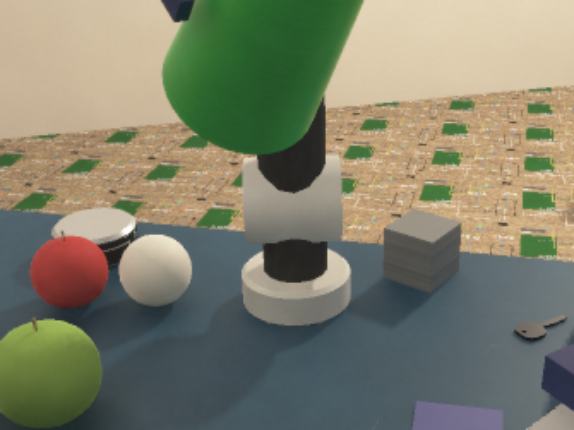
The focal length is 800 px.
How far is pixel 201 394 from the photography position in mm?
617

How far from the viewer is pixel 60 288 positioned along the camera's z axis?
70.9 centimetres

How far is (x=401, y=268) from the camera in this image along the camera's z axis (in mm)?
753

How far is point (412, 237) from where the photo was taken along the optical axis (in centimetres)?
73.2

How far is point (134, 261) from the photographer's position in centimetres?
70.6

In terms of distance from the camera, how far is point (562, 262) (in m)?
0.784

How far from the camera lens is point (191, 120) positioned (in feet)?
1.080

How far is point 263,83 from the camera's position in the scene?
11.89 inches

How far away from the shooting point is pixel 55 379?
1.810 feet
